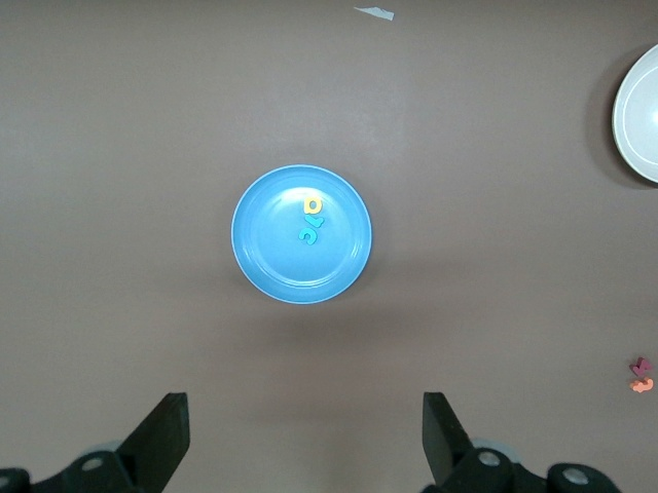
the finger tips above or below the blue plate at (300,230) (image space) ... below
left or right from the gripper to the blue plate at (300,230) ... left
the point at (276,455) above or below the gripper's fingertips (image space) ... below
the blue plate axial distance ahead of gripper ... 42.1 centimeters
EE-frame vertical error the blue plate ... 5.5 centimeters up
